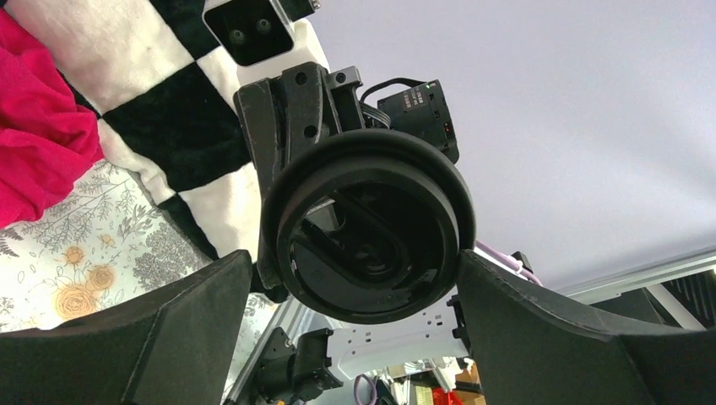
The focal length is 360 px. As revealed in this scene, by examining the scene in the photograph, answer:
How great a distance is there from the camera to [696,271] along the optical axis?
766mm

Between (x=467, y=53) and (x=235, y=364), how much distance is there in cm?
66.4

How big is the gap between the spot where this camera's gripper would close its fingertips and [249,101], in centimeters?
11.7

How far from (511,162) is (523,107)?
11.0cm

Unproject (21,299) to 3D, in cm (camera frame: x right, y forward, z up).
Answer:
(-33.4, 35.5, -9.3)

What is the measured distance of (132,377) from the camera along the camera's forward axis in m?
0.07

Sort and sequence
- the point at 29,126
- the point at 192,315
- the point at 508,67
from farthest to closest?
the point at 508,67 > the point at 29,126 > the point at 192,315

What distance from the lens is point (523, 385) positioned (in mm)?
88

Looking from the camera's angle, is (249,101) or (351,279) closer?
(351,279)

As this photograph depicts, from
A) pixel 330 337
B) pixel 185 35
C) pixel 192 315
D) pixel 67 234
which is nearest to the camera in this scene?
pixel 192 315

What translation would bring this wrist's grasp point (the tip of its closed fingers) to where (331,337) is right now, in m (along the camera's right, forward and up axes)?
(-0.040, 0.395, -0.179)

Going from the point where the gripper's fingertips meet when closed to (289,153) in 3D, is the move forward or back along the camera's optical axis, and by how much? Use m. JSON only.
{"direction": "forward", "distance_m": 0.042}

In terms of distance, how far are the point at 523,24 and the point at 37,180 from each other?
74.1 centimetres

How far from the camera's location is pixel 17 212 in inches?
14.23

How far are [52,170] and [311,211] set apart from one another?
408mm

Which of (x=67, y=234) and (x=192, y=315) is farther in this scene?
(x=67, y=234)

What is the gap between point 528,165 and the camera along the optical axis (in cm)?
73.8

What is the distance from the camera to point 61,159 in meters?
0.40

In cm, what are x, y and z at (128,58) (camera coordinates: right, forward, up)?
(-27.9, 43.3, 17.8)

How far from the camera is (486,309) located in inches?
4.41

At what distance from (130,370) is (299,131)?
0.14 meters

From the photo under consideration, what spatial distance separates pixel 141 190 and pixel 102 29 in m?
0.22

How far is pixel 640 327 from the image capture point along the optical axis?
6.8 centimetres

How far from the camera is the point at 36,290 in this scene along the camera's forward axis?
369mm

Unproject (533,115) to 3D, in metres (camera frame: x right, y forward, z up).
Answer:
(0.334, 0.696, 0.176)

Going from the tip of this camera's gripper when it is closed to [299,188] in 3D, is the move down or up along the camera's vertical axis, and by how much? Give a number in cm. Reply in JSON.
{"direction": "up", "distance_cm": 2.5}
